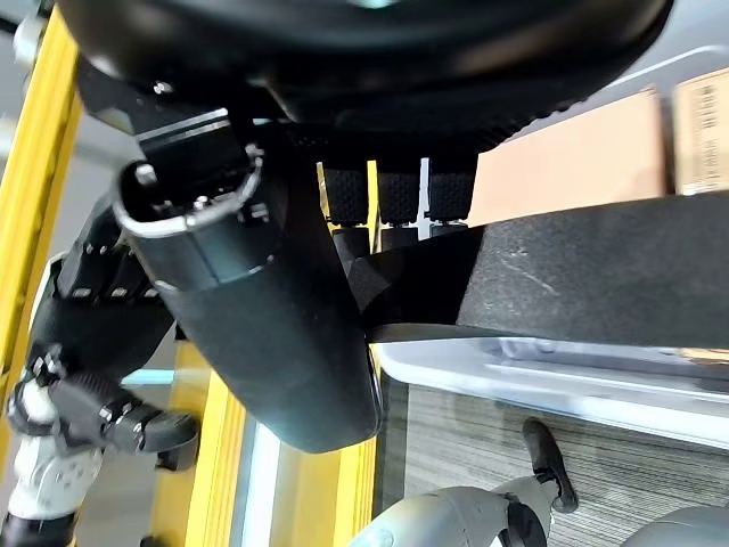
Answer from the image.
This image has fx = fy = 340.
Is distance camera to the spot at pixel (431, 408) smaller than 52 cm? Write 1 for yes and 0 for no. 0
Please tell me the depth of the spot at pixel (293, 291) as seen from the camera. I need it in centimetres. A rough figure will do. 7 cm
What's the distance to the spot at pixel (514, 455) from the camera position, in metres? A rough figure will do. 0.77 m
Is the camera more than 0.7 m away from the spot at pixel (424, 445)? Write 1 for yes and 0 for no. 1
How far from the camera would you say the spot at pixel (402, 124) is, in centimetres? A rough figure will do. 7 cm
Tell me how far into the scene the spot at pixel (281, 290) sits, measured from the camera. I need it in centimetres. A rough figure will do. 7 cm
